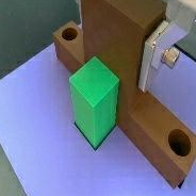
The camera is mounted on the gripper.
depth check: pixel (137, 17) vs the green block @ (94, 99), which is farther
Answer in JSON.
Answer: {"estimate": "green block @ (94, 99)"}
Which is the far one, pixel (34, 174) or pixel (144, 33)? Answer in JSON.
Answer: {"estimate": "pixel (34, 174)"}
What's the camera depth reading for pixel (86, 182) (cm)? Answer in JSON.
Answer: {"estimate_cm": 15.1}
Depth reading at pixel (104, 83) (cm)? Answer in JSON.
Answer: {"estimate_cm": 13.5}
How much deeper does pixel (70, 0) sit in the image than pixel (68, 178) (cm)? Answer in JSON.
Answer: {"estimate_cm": 16.5}
